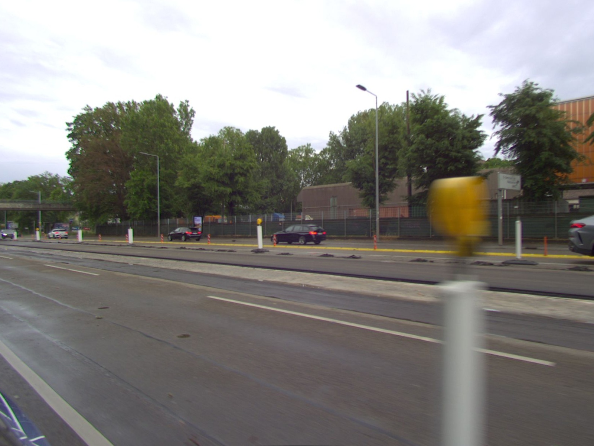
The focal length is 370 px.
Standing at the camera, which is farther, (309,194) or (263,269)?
(309,194)

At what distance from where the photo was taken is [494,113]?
1137 mm

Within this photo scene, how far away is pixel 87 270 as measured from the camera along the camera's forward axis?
1097 centimetres

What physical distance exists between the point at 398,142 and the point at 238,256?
74.9 feet

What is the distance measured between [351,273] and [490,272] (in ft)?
10.3

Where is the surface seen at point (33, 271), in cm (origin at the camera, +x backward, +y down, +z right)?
(-1146, 143, -808)

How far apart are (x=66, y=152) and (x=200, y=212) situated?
3582 centimetres

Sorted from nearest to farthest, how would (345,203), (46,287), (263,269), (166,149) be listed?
(46,287) < (263,269) < (166,149) < (345,203)

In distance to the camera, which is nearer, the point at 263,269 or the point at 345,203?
the point at 263,269

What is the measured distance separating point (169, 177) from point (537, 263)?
5430 centimetres

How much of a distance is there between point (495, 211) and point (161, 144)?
139 ft

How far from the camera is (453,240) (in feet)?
75.8

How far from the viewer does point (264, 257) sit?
1319 centimetres

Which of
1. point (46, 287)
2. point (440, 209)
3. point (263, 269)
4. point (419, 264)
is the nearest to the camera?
point (46, 287)

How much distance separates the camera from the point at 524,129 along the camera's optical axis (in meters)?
21.5

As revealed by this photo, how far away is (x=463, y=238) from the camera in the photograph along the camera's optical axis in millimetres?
24862

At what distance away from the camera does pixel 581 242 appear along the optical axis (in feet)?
34.6

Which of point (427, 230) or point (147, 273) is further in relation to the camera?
point (427, 230)

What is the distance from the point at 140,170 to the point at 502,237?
48184 mm

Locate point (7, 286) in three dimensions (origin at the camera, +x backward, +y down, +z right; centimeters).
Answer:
(-839, 139, -650)

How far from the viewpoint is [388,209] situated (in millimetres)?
44605

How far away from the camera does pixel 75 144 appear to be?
69.8 meters

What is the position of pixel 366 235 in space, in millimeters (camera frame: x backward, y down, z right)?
(-30010, 1012, 5648)
